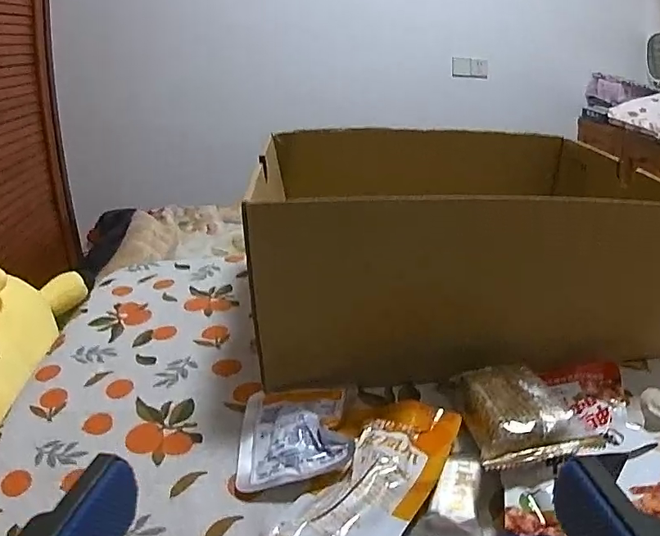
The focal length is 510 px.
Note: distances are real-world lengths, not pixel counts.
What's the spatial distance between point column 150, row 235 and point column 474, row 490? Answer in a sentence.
The distance separating point column 150, row 235 and point column 474, row 490 is roughly 105.0 centimeters.
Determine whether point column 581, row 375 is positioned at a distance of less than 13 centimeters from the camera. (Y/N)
N
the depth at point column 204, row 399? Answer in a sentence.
In this image, the depth of point column 204, row 399 is roughly 30.4 centimeters.
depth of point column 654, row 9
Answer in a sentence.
In this image, the depth of point column 654, row 9 is roughly 192.9 centimeters.
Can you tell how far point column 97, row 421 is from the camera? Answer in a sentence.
The range from the camera to point column 97, row 421 is 28.3 centimeters.
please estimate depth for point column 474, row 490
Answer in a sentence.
Point column 474, row 490 has a depth from the camera of 21.3 centimeters.
